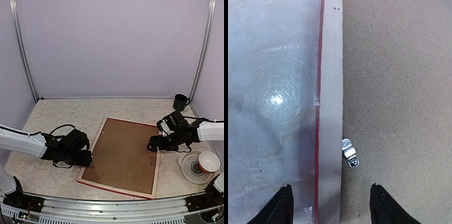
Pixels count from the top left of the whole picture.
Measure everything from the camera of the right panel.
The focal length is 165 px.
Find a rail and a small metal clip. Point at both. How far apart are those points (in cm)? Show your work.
Rail: pixel (331, 93), depth ≈ 10.1 cm
Small metal clip: pixel (349, 153), depth ≈ 11.8 cm
Gap across the image ≈ 4.4 cm
Depth gap = 11.8 - 10.1 = 1.7 cm
Straight-line distance = √(gap across the image² + depth gap²) = √(4.4² + 1.7²) = 4.7 cm
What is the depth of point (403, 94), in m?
0.130
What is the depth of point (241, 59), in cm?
11.5
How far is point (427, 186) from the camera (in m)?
0.130
